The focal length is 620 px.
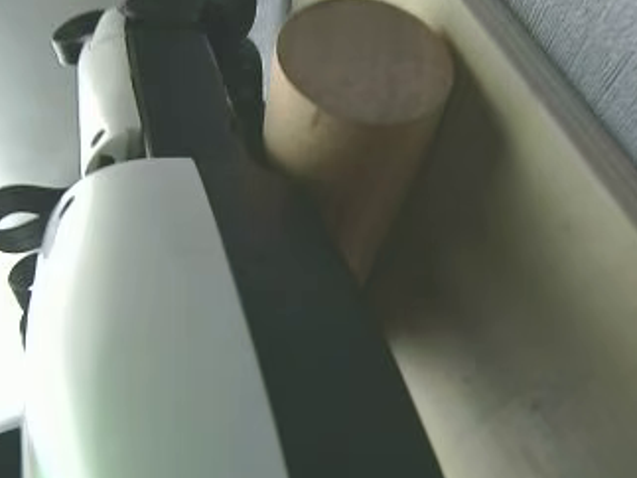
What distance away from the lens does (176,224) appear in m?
0.071

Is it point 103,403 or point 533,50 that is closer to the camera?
point 103,403

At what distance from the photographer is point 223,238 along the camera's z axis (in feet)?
0.232

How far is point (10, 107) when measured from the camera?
0.253 metres

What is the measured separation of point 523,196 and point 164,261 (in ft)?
0.177

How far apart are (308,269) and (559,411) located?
2.06 inches

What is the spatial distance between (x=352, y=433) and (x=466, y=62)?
0.061 metres

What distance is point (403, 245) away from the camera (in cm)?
12.9

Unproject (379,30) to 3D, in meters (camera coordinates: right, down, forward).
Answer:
(0.009, -0.030, 0.092)

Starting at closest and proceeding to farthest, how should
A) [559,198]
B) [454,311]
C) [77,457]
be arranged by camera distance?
[77,457]
[559,198]
[454,311]

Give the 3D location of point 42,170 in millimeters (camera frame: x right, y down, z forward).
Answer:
(-127, -31, 283)

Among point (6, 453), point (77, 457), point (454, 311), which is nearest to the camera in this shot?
point (77, 457)

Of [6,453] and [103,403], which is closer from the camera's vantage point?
[103,403]

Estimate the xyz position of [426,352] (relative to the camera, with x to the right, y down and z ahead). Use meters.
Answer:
(0.023, 0.024, 0.132)

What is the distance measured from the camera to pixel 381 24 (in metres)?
0.093

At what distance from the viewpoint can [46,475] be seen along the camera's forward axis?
2.34 inches

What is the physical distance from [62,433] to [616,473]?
0.250 feet

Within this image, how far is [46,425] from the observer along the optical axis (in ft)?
0.203

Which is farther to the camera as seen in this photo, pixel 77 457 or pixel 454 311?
pixel 454 311

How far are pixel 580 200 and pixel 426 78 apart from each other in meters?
0.027

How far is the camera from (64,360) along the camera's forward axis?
0.063 m

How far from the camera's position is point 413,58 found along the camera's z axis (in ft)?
0.300
